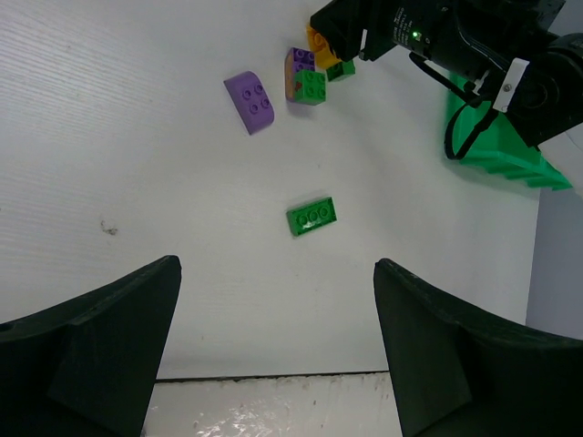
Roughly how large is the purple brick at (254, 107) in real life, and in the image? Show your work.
True size ≈ 5.9 cm
Edges: (238, 75), (264, 127)
Size in pixels = √((264 - 238)² + (127 - 75)²) = 58 px
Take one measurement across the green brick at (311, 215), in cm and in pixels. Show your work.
True size ≈ 3.1 cm
Edges: (308, 204), (315, 228)
Size in pixels = √((315 - 308)² + (228 - 204)²) = 25 px
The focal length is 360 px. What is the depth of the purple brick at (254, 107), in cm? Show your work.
Depth = focal length × true size / size in pixels = 360 × 5.9 / 58 = 36.6 cm
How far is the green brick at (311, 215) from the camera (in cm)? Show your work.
Depth = focal length × true size / size in pixels = 360 × 3.1 / 25 = 44.6 cm
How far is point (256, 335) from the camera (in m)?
0.41
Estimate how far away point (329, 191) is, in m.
0.46
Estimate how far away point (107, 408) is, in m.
0.09
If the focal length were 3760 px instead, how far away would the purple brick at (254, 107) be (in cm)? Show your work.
Depth = focal length × true size / size in pixels = 3760 × 5.9 / 58 = 382.5 cm
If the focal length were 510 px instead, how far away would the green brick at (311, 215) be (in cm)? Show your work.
Depth = focal length × true size / size in pixels = 510 × 3.1 / 25 = 63.2 cm
